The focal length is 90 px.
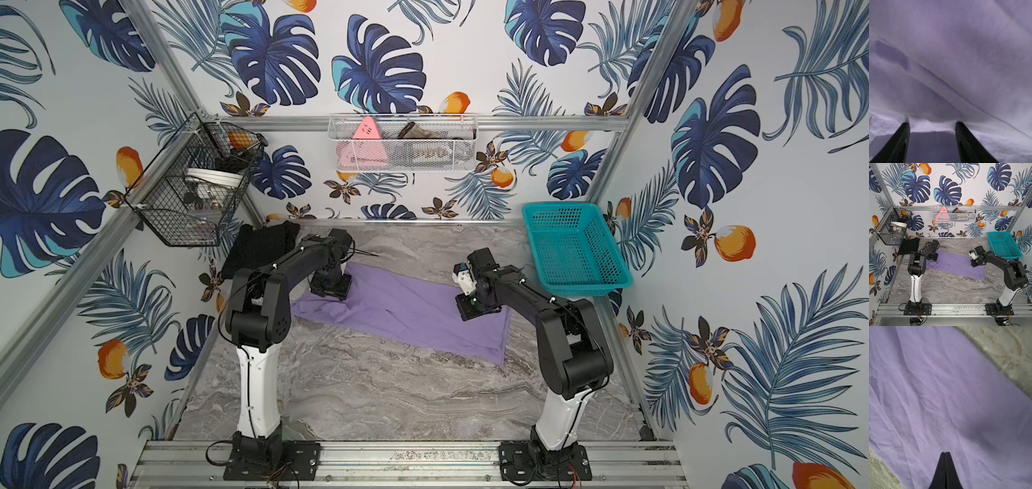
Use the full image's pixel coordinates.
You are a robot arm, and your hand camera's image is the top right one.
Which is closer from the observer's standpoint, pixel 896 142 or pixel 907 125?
pixel 896 142

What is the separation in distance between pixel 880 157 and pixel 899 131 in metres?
0.02

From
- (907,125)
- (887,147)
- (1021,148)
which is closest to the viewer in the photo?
(887,147)

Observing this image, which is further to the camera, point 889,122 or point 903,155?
point 889,122

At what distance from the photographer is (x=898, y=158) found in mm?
77

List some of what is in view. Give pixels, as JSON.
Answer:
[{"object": "lavender shirt", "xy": [959, 56]}]

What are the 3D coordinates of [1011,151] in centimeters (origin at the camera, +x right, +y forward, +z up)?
(6.5, 12.1, -7.3)

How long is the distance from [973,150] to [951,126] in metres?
0.04

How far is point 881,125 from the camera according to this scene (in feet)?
0.35

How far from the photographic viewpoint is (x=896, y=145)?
0.07 m

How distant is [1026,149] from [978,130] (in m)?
0.06

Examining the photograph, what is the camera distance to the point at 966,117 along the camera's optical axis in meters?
0.10

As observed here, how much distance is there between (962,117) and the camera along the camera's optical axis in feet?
0.33

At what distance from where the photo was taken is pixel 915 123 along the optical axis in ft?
0.35

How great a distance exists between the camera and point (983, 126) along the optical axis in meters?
0.10

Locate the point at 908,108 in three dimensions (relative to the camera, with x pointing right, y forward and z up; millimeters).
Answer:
(-47, 94, -28)

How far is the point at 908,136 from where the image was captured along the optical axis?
0.309 ft
